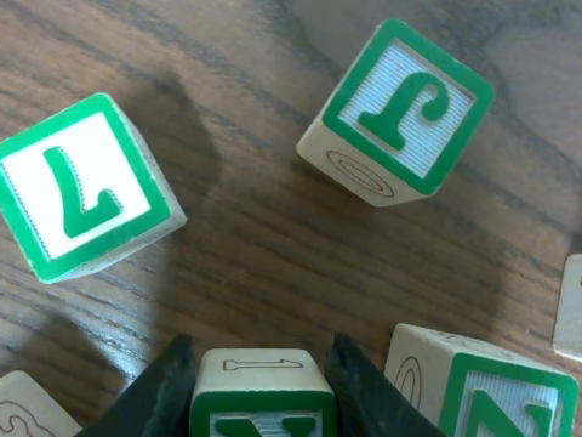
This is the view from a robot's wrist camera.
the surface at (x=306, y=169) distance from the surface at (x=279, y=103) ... 0.8 in
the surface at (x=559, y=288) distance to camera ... 4.9 in
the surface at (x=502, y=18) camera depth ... 5.0 in
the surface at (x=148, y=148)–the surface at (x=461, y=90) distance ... 3.1 in
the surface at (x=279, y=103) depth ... 4.5 in
